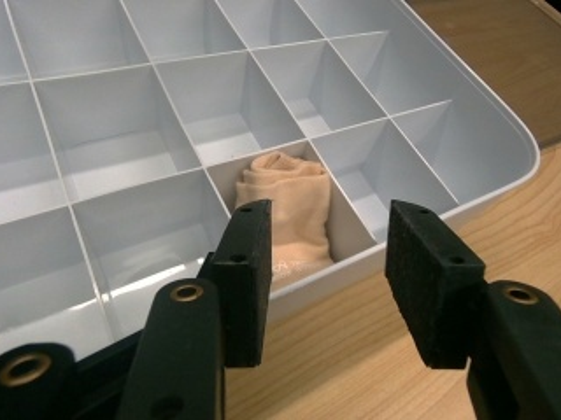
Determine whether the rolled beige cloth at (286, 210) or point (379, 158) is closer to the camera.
rolled beige cloth at (286, 210)
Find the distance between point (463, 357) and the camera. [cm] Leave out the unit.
7.5
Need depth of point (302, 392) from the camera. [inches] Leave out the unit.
7.8
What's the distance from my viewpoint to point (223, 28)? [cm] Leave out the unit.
26.3
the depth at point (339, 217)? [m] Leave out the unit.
0.203
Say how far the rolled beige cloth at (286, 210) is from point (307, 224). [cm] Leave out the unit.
1.7
